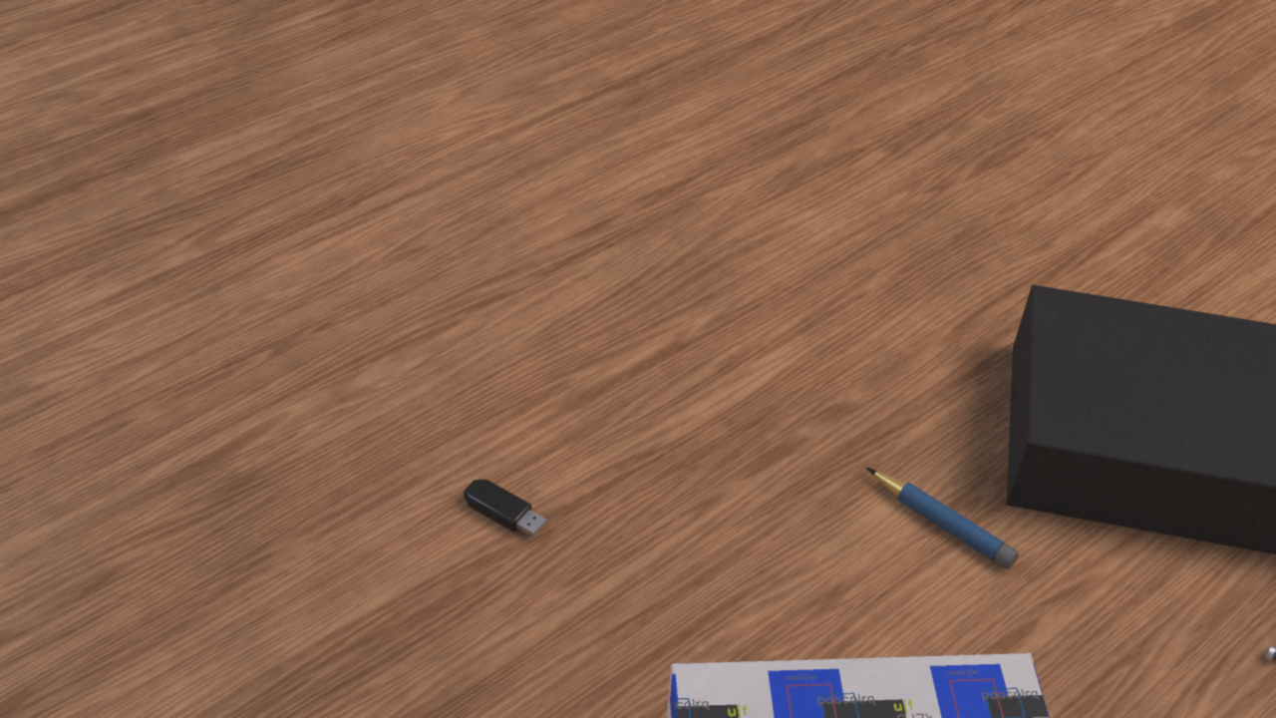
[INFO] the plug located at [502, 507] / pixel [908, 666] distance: 0.24 meters
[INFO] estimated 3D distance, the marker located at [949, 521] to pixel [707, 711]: 0.21 meters
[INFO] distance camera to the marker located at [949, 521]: 0.77 meters
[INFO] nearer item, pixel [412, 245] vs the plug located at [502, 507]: the plug located at [502, 507]
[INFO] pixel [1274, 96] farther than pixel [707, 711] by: 0.46 meters
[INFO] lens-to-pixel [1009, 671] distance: 0.65 meters
